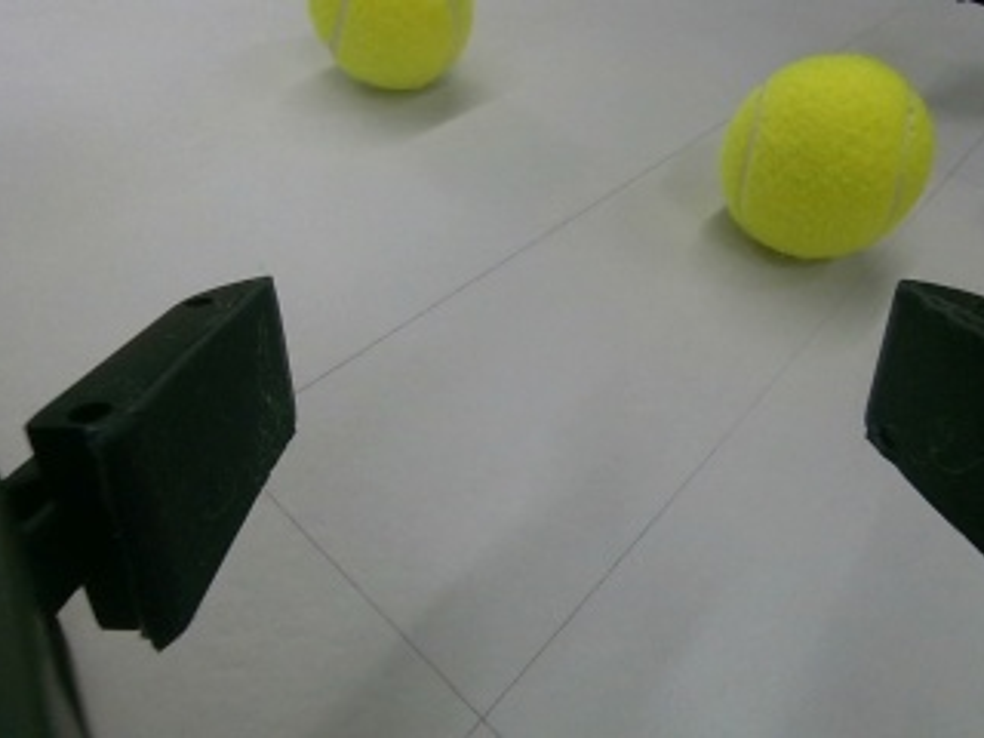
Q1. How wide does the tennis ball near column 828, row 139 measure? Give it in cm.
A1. about 6.4 centimeters

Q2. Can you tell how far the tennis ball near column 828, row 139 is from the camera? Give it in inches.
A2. about 7.8 inches

